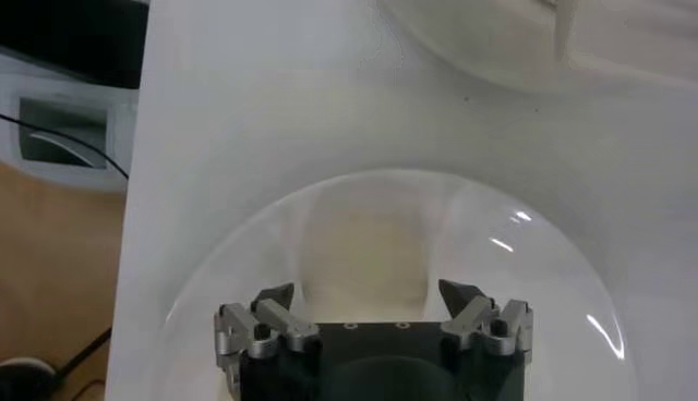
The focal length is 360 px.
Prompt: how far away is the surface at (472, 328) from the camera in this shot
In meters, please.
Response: 0.153m

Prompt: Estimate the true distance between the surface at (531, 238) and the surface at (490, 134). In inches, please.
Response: 3.0in

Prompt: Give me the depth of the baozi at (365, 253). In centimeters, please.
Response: 23.5cm

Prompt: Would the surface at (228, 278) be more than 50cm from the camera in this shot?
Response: No

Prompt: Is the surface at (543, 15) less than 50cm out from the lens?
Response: Yes

